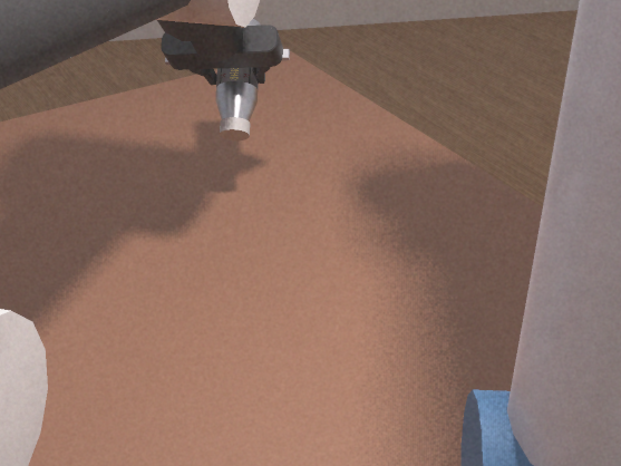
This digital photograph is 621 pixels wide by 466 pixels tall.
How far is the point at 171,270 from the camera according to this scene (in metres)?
0.87

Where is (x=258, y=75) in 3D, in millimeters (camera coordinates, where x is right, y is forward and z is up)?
(-52, 896, 155)

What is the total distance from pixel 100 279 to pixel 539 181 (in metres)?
2.01

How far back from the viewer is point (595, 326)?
0.32 meters

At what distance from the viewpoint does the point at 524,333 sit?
1.191ft

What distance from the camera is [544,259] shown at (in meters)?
0.33

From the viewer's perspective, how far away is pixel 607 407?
13.56 inches

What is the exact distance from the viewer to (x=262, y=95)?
3.938ft

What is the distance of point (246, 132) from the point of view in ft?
2.94

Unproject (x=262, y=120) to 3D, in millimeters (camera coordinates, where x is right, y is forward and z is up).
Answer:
(-60, 1136, 140)

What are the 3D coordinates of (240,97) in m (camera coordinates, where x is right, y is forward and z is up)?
(-0.069, 0.893, 0.133)

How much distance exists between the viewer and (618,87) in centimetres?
27.8

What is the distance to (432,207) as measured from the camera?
0.96 m
